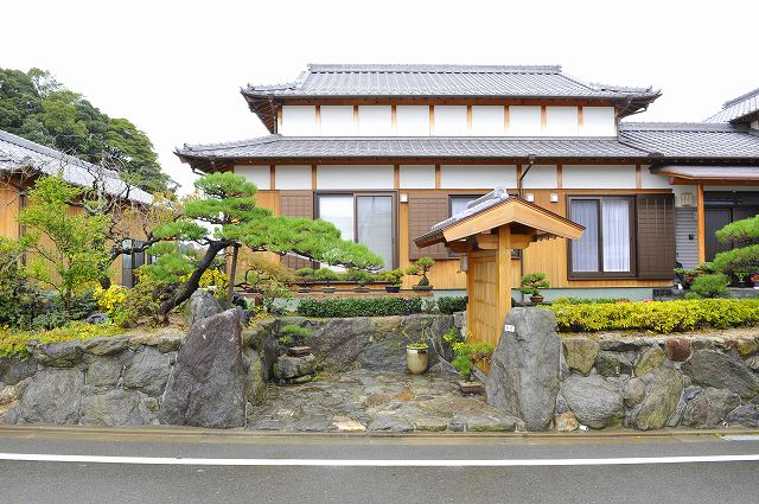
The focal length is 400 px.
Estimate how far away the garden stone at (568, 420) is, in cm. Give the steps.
Edges: (553, 422), (579, 422)
Actual span: about 32.8 cm
Span in the image = 579 - 553 = 26 px
Depth = focal length * actual span / span in the image = 400 * 32.8 / 26 = 504.6 cm
